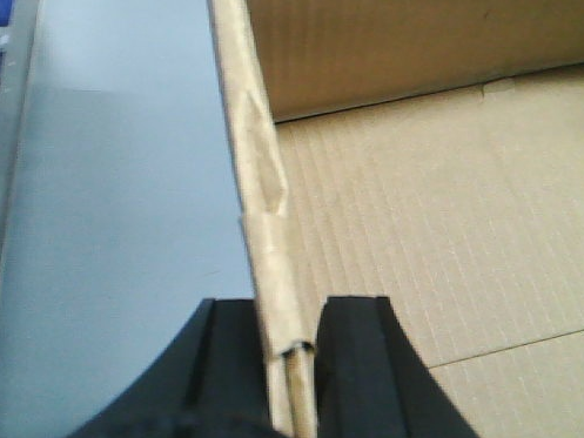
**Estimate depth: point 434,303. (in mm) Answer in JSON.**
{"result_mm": 294}

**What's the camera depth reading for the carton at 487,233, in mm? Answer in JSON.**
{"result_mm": 306}

